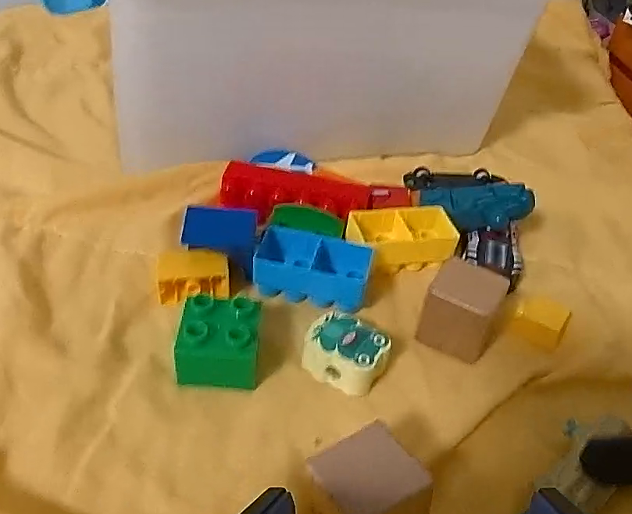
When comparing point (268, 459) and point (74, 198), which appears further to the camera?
point (74, 198)

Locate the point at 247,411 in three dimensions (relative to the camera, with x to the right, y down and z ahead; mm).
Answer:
(-25, 54, 202)

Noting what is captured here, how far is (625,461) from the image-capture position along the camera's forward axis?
0.507 ft

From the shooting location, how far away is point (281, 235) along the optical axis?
0.252 m

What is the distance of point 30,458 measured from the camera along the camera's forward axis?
0.176 m

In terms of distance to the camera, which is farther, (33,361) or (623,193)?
(623,193)

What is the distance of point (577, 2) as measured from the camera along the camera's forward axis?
1.584 ft

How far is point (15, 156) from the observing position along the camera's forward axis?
30.2cm

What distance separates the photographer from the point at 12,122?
1.109 feet

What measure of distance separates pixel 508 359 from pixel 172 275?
0.143 m

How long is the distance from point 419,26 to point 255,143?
0.352 feet

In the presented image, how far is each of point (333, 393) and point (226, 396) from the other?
4.0cm

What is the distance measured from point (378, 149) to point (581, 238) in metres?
0.130

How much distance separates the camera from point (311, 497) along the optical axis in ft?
0.578

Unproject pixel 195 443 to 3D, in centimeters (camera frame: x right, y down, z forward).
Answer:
(-4.3, 6.2, 19.0)

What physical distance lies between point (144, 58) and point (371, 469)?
21.0 centimetres

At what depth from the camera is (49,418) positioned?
0.620ft

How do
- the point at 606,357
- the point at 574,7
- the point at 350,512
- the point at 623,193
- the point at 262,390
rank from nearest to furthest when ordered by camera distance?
the point at 350,512, the point at 262,390, the point at 606,357, the point at 623,193, the point at 574,7

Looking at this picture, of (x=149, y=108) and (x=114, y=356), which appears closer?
(x=114, y=356)

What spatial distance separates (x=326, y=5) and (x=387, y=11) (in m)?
0.033

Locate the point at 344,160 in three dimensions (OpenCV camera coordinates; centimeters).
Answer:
(1.6, -5.7, 34.5)

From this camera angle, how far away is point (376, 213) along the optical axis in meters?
0.266

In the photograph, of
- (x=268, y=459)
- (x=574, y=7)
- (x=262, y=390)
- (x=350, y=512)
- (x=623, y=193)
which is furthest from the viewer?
(x=574, y=7)
